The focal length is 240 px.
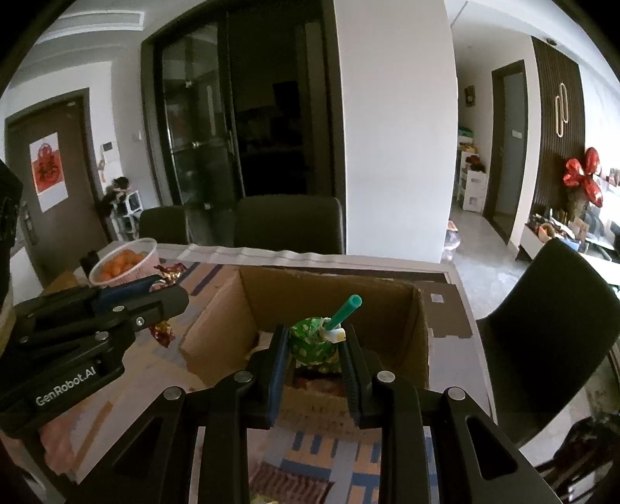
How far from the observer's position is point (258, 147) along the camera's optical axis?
1.44 m

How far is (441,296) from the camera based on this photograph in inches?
17.97

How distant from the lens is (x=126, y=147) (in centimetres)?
146.3

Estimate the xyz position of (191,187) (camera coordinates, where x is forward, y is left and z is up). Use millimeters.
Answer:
(1706, 1003, 653)

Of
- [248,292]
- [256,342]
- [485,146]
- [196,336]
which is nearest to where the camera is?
[196,336]

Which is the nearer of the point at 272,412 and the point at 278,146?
the point at 272,412

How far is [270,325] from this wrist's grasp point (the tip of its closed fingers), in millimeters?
247

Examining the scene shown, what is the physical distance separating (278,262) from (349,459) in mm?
483

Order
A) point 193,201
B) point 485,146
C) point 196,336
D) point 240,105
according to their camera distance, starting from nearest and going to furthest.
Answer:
point 196,336, point 240,105, point 193,201, point 485,146

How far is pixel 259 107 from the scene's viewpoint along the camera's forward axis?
4.207 ft

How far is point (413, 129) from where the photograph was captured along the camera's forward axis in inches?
39.13

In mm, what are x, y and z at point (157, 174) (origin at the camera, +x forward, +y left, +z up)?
(1577, 1300, 769)

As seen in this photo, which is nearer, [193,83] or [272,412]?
[272,412]

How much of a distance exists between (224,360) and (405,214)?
1.24 meters

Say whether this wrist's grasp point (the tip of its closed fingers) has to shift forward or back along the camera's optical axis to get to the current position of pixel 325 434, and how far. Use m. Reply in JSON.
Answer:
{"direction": "forward", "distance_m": 0.107}

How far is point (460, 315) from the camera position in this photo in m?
0.40

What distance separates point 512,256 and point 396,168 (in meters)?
1.83

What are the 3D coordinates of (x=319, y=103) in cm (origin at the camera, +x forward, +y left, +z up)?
(116.7, -3.1, 95.7)

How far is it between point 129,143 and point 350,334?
7.913 ft

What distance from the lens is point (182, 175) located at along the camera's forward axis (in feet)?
5.45

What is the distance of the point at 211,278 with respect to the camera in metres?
0.57

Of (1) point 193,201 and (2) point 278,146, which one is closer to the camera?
(2) point 278,146

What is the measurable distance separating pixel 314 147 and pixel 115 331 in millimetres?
1502

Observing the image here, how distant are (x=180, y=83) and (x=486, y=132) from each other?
11.873ft

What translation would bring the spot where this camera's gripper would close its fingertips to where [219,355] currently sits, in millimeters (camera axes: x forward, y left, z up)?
(141, 119, -75)

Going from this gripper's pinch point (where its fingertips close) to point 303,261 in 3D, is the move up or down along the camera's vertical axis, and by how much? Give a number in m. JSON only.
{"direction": "up", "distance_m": 0.051}

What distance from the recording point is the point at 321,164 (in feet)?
4.57
